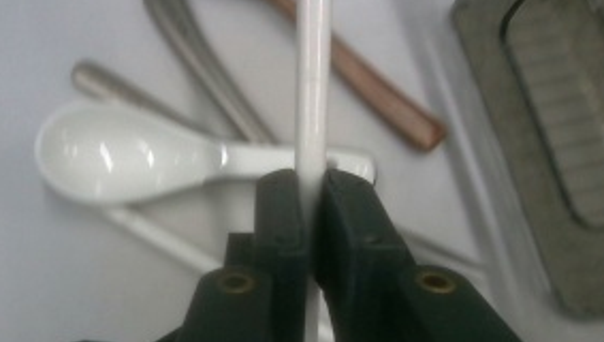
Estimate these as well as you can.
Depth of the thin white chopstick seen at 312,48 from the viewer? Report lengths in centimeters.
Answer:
Approx. 8.7 centimeters
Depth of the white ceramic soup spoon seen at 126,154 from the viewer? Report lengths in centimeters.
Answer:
Approx. 18.7 centimeters
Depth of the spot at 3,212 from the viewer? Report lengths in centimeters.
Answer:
Approx. 18.6 centimeters
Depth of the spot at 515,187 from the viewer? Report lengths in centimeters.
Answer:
Approx. 20.4 centimeters
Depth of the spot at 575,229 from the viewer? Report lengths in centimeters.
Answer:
Approx. 17.0 centimeters
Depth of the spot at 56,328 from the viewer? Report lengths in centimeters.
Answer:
Approx. 17.6 centimeters
